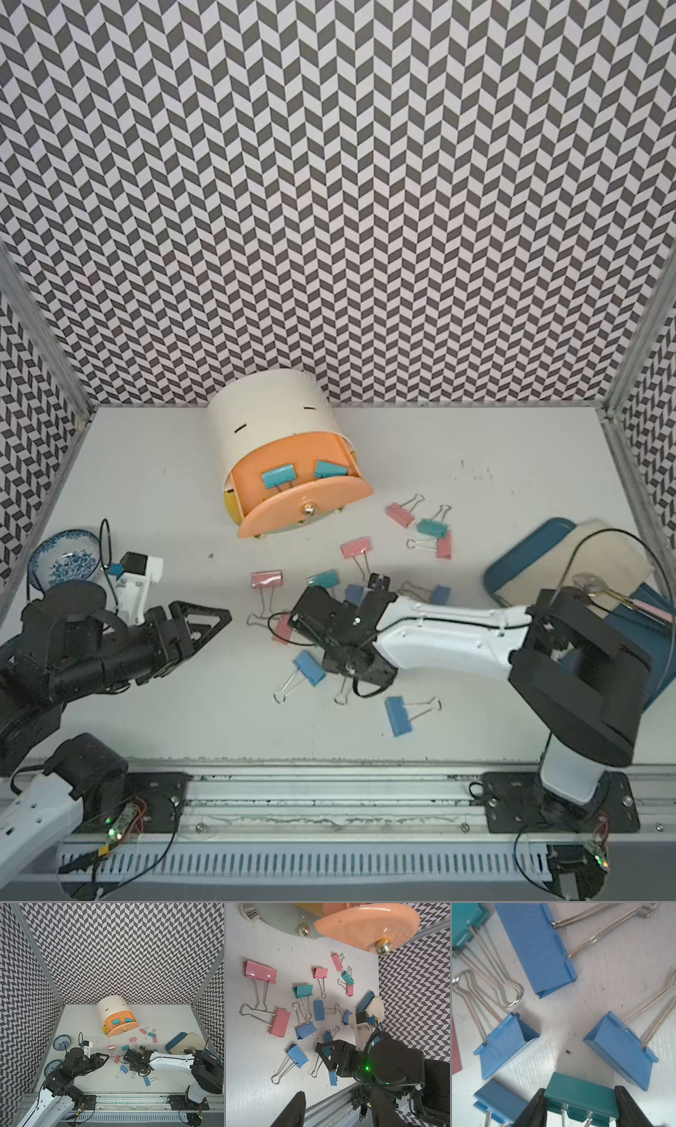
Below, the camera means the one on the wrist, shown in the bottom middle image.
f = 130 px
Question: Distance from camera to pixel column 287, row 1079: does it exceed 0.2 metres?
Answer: yes

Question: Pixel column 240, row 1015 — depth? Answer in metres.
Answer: Maybe 0.205 metres.

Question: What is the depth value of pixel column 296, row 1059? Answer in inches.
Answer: The depth is 10.9 inches.

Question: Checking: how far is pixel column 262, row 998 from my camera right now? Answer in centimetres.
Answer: About 23.7 centimetres.

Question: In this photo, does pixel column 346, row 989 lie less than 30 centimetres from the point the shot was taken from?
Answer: no

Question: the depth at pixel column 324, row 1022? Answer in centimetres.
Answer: Estimated at 38.2 centimetres.

